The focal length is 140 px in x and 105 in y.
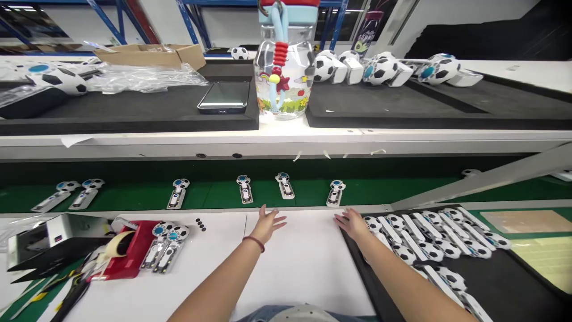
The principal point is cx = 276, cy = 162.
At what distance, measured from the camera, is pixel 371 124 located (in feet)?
0.716

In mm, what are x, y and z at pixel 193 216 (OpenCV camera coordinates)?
(-351, 305, 594)

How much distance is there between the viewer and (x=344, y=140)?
0.215m

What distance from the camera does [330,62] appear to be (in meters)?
0.320

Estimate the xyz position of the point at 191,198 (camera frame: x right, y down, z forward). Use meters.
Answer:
(-0.401, 0.227, 0.658)

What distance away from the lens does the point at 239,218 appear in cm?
58.0

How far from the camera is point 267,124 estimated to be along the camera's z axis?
0.231 m

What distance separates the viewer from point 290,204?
64.2cm

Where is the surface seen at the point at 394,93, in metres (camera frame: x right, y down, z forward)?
(0.260, -0.201, 0.310)

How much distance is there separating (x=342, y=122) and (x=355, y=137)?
37 millimetres

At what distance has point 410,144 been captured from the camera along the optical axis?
0.819 ft

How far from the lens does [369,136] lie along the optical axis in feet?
0.710

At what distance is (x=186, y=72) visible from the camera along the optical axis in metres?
0.319
